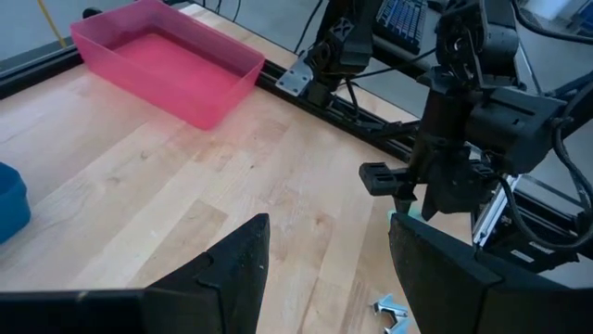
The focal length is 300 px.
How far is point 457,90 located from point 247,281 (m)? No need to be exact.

0.32

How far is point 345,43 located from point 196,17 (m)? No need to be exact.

0.39

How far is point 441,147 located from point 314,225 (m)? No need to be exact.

0.20

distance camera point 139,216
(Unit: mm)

364

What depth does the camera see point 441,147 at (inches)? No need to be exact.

13

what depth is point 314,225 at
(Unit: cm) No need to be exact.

43

